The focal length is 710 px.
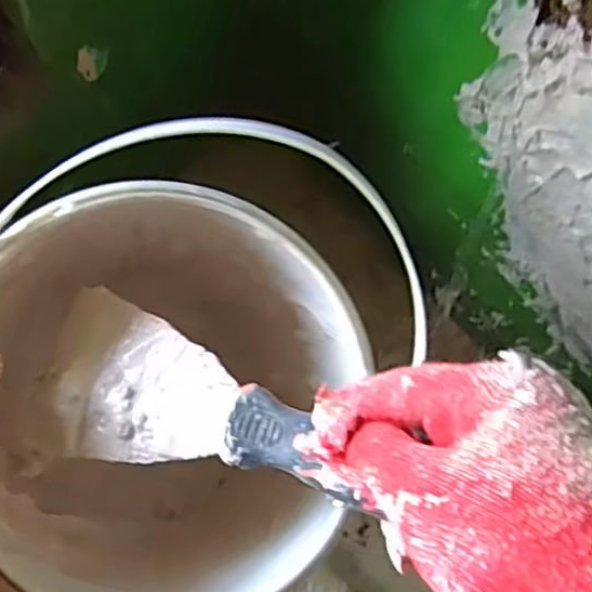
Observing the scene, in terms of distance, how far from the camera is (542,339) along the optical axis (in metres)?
0.478

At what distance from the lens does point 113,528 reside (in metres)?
0.401

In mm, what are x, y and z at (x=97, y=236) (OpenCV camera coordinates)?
(-102, -30, 352)

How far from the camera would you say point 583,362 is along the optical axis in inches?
18.34

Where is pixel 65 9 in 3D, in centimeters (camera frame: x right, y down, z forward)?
(-10.4, -12.9, 31.1)

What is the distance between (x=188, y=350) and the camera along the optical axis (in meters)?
0.291

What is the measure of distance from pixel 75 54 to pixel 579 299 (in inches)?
12.07

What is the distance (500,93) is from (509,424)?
0.688 feet

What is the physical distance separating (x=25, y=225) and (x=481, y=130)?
24.6 cm

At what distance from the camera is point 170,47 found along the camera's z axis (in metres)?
0.410

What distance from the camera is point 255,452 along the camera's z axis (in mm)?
264

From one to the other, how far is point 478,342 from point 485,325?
0.050 ft

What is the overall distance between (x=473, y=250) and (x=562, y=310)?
63mm

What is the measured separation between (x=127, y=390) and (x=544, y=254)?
257 millimetres

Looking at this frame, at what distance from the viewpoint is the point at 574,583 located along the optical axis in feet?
0.632

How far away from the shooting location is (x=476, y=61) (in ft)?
1.211

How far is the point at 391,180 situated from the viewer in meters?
0.502

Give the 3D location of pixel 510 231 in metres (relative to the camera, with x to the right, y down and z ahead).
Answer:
(0.121, -0.037, 0.437)
